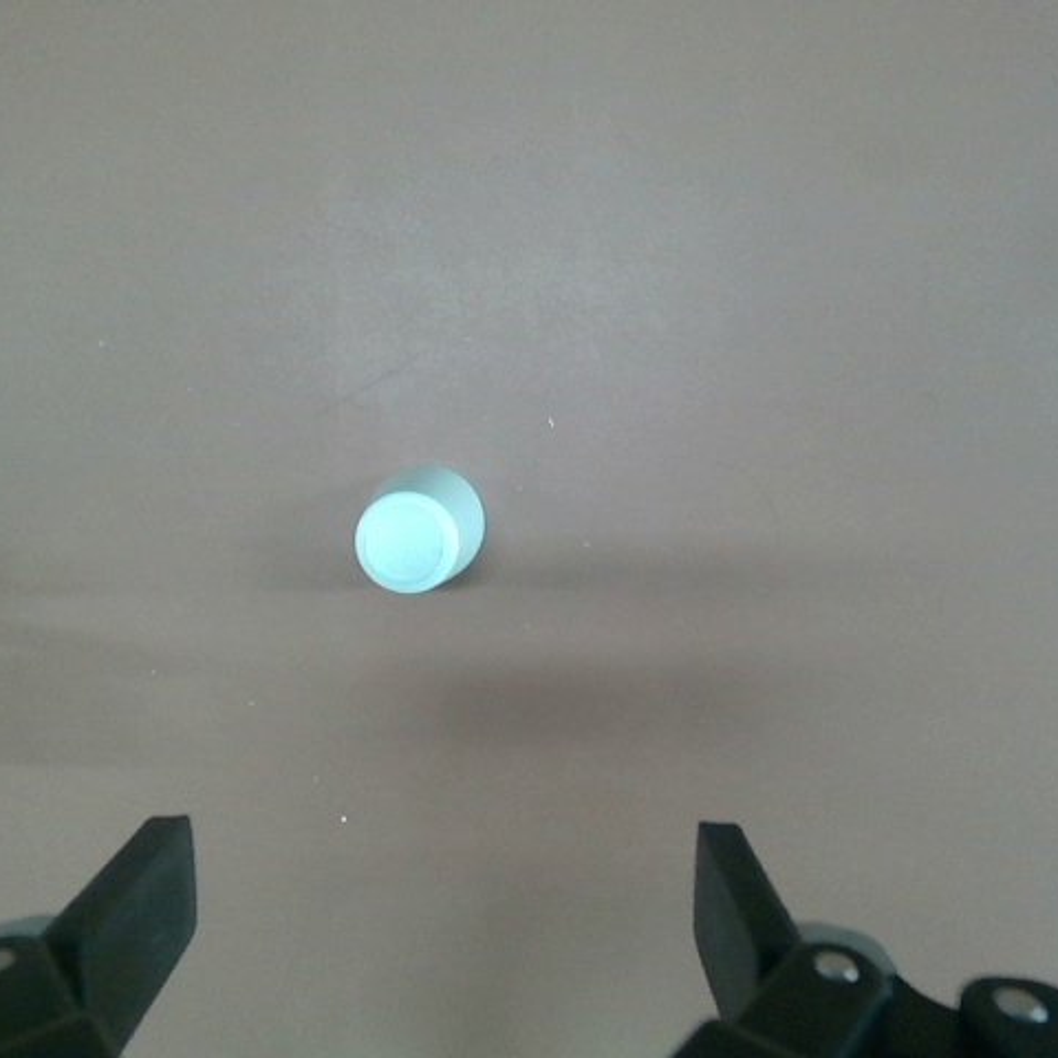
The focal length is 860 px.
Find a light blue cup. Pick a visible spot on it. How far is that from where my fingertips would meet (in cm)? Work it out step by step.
Where the fingertips would meet: at (454, 842), depth ≈ 16.4 cm
Light blue cup: at (424, 523), depth ≈ 45.2 cm
Ahead = object depth - fingertip depth = 45.2 - 16.4 = 28.8 cm
Right of the fingertips ≈ -3.5 cm
Down from the fingertips ≈ -6.4 cm
Total distance = √(ahead² + right² + down²) = √(28.8² + (-3.5)² + (-6.4)²) = 29.7 cm
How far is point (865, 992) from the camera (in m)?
0.10
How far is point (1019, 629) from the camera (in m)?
0.54
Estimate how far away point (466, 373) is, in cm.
53.0
